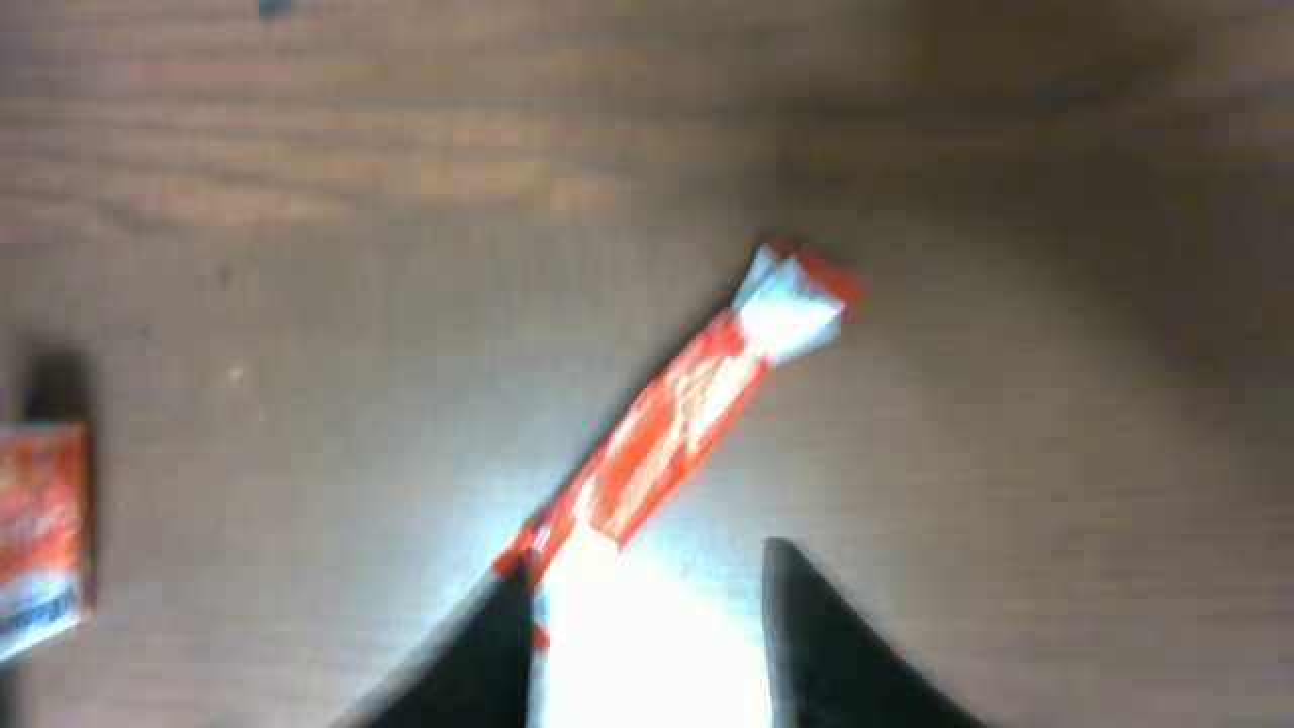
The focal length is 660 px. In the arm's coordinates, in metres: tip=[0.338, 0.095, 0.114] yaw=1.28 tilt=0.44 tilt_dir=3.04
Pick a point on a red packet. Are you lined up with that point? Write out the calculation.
Red packet: pixel (43, 451)
Spot straight below the gripper: (675, 468)
Error right in the picture ≈ -0.216 m
Error up in the picture ≈ 0.003 m
Picture right, in the arm's axes = (cos(yaw), sin(yaw)) = (cos(1.28), sin(1.28)) = (0.287, 0.958)
Picture up, in the arm's axes = (-sin(yaw), cos(yaw)) = (-0.958, 0.287)
Move = error right × picture right + error up × picture up = -0.216 × (0.287, 0.958) + 0.003 × (-0.958, 0.287) = (-0.065, -0.206) m
New position = tip + move = (0.338, 0.095) + (-0.065, -0.206) = (0.273, -0.111) m
Length of the move = √((-0.065)² + (-0.206)²) = 0.216 m
Lined up (within 0.02 m)? 0.216 ≥ 0.02, so no
